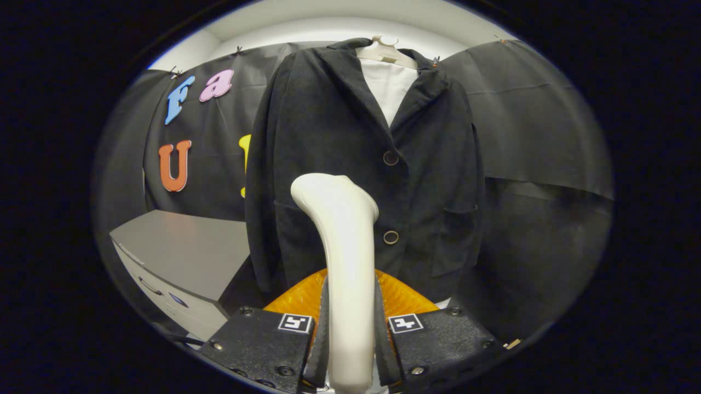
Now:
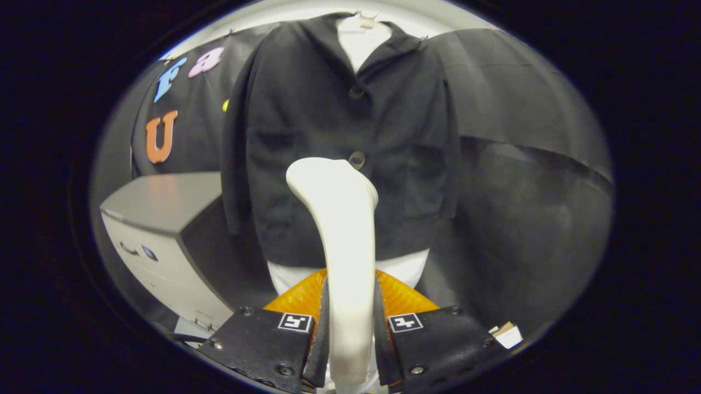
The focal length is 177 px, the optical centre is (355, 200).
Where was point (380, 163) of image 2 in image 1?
[414, 234]
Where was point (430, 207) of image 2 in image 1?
[456, 264]
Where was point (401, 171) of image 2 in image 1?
[432, 239]
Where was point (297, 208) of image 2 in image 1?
hidden
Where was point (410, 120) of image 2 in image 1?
[443, 186]
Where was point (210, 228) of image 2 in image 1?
[242, 286]
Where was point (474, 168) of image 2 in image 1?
[496, 208]
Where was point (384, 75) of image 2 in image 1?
[417, 134]
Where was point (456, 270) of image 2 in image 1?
[475, 302]
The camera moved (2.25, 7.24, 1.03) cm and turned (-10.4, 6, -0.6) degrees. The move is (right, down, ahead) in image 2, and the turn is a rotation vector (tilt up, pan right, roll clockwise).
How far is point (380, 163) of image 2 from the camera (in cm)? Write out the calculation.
Match in image 1: (414, 234)
Lens distortion: too large to triangulate
Estimated depth ≈ 24.7 cm
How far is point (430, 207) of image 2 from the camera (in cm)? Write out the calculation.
Match in image 1: (456, 264)
Lens distortion: too large to triangulate
Estimated depth ≈ 29.1 cm
